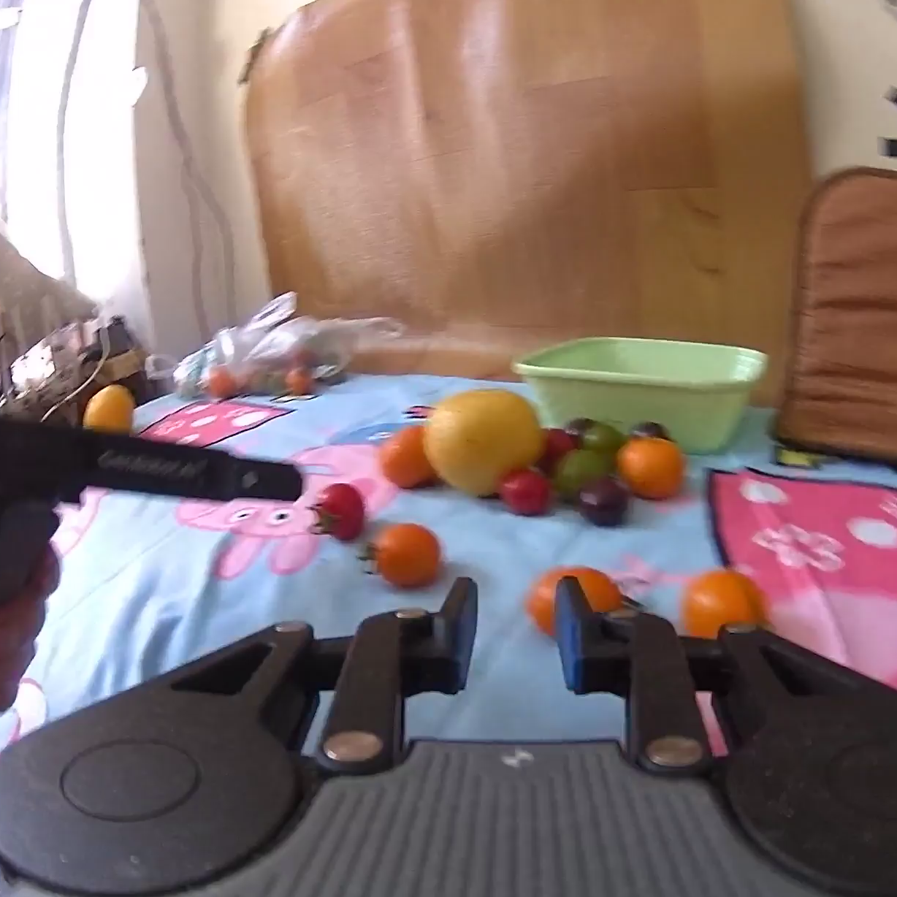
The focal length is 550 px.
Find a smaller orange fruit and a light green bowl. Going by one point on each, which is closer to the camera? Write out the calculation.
Smaller orange fruit: pixel (650, 465), depth ≈ 28.5 cm
Light green bowl: pixel (686, 386), depth ≈ 31.6 cm
Comparison: 28.5 < 31.6
Closer to the camera: smaller orange fruit
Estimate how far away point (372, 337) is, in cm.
64.6
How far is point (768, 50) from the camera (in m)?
0.328
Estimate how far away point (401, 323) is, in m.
0.642
